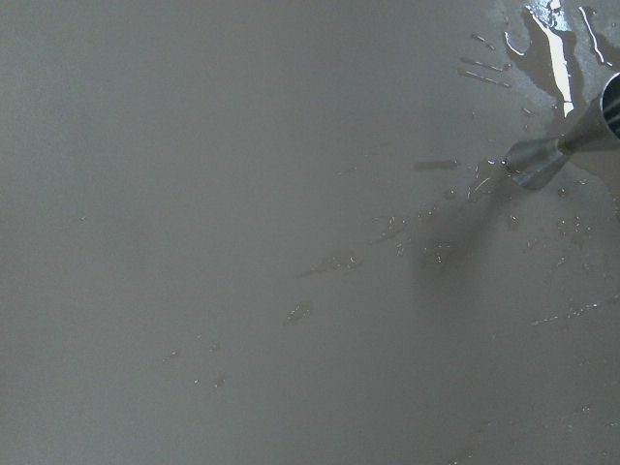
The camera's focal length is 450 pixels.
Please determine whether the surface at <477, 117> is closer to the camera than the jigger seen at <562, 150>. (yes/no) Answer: No.
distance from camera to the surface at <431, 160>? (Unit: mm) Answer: Approx. 361 mm.
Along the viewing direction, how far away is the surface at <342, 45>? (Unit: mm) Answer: Approx. 369 mm.
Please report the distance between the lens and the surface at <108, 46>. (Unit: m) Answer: Approx. 0.361 m.
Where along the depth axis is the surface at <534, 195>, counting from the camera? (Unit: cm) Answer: Approx. 36.1 cm.
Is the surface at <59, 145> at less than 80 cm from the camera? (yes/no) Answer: Yes.
